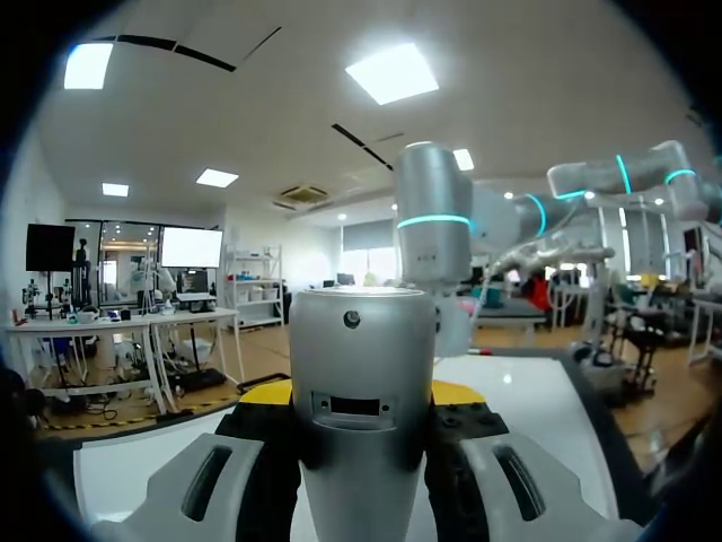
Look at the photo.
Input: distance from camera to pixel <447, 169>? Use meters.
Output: 0.270 m
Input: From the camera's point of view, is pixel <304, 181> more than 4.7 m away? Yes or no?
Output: No
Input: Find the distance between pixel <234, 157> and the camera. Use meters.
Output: 2.541 m
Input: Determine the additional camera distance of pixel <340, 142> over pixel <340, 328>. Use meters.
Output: 2.489 m
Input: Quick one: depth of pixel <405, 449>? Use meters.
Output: 0.068 m
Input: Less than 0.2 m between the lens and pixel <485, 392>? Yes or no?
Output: No
